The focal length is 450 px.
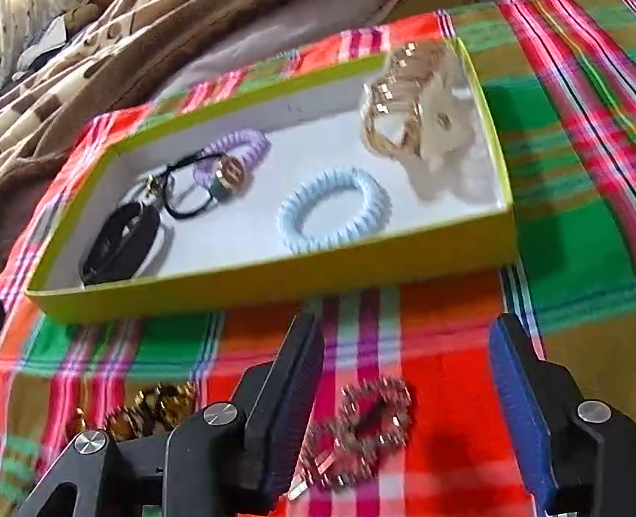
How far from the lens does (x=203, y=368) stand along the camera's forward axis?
19.8 cm

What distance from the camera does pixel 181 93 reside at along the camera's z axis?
415mm

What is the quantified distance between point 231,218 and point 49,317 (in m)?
0.141

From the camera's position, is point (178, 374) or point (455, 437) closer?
point (455, 437)

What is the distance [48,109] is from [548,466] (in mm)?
985

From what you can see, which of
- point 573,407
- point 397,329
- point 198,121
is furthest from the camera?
point 198,121

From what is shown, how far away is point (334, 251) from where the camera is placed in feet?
0.553

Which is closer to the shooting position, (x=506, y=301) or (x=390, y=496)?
(x=390, y=496)

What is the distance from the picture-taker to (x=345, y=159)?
0.249 meters

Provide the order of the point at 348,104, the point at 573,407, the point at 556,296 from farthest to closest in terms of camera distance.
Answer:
the point at 348,104
the point at 556,296
the point at 573,407

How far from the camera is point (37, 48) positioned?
6.103ft

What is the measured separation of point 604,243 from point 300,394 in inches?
5.32

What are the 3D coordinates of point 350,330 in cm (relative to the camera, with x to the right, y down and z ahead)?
(1.3, 2.9, 18.1)

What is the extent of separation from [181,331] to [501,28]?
11.65 inches

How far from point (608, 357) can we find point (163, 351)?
19.5cm

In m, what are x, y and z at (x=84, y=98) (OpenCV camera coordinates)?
(-0.333, -0.207, 0.542)

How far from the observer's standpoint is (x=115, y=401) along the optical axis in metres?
0.205

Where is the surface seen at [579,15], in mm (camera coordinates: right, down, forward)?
(192, -183, 264)

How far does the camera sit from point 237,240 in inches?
9.46

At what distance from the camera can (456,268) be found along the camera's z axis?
0.171 metres

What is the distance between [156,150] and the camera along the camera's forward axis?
0.327 m

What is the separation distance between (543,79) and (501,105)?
0.037m

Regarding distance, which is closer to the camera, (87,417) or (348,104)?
(87,417)
